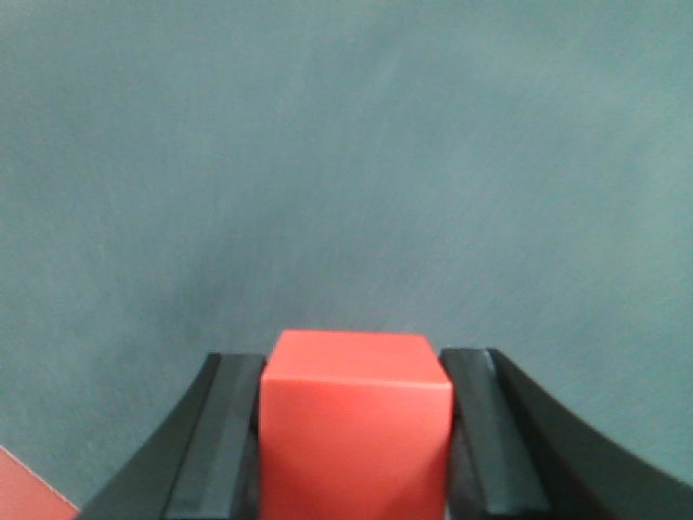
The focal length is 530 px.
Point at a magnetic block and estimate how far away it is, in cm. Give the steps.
Position in the image: (357, 403)
Opposite edges: (260, 425), (450, 425)
Apparent span = 450 − 260 = 190 px
Actual span ≈ 3.5 cm
Depth = focal length × actual span / apparent span = 530 × 3.5 / 190 = 9.8 cm
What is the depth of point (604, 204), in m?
0.398
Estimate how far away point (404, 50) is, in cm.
44.4
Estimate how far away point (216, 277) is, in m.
0.343
